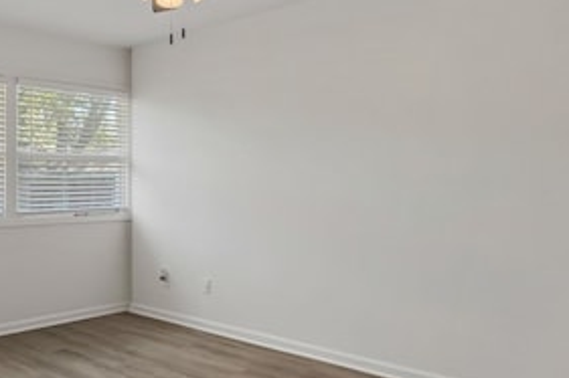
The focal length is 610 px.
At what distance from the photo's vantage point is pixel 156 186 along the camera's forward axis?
17.5 ft

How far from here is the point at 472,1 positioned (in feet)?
12.1

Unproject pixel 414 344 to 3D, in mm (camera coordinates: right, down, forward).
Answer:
(764, 961, 3914)

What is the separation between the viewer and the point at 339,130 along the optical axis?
13.9 feet

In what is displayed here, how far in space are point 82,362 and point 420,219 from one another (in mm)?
2391

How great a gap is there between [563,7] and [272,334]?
2.76m

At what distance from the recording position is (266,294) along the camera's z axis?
460 cm

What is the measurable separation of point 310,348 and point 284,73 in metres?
1.97

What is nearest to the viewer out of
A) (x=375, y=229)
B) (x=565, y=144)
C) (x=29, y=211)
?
(x=565, y=144)

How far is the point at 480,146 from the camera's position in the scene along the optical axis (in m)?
3.68

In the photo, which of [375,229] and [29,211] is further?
[29,211]

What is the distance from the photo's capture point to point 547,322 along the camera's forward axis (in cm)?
348

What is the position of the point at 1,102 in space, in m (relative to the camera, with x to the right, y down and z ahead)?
(-2.25, -0.69, 4.57)

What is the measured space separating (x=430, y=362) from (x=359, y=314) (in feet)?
1.73

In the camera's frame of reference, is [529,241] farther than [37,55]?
No

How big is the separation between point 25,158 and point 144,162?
1090mm

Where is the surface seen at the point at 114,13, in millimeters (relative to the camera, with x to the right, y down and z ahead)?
(-1263, -1295, 4379)

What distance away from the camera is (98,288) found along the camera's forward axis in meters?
5.29

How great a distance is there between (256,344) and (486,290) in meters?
1.75

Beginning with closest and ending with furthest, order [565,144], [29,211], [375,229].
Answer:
[565,144]
[375,229]
[29,211]

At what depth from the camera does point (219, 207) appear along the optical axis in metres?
4.88

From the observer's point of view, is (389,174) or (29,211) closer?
(389,174)

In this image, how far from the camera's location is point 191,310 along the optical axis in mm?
5070
